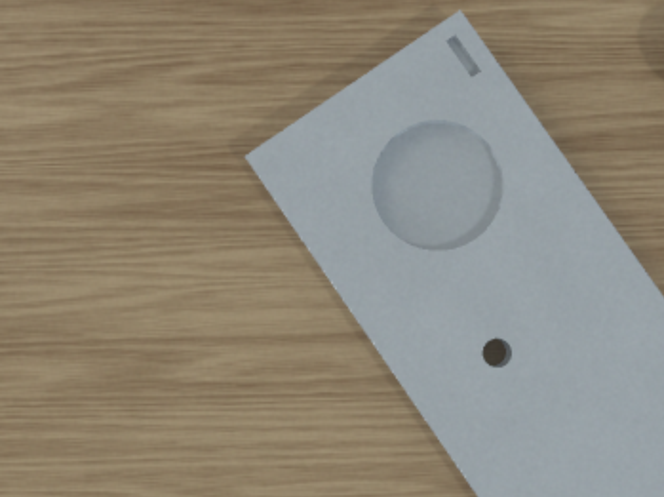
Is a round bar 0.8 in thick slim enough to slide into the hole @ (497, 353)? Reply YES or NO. NO.
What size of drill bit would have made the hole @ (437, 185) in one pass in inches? 1.9
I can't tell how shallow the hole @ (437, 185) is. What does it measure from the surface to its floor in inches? 0.2
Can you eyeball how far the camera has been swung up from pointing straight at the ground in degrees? 8
